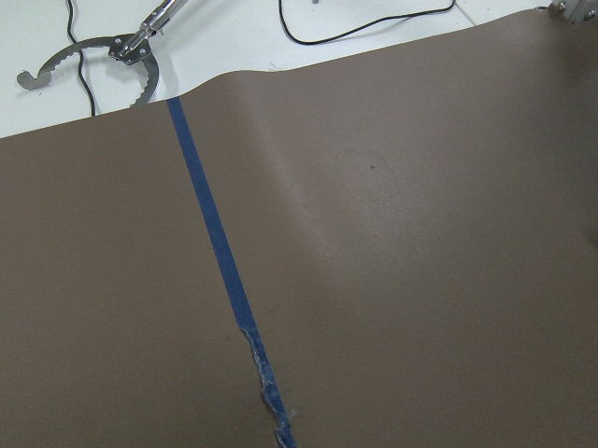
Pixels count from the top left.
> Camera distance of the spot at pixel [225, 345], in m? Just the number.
0.250
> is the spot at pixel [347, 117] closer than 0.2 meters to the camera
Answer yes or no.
no
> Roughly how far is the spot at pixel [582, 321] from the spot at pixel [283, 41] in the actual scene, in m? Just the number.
0.452
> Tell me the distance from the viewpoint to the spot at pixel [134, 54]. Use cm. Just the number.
50.9
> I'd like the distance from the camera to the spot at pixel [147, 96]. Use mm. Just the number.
484
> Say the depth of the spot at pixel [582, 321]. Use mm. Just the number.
262
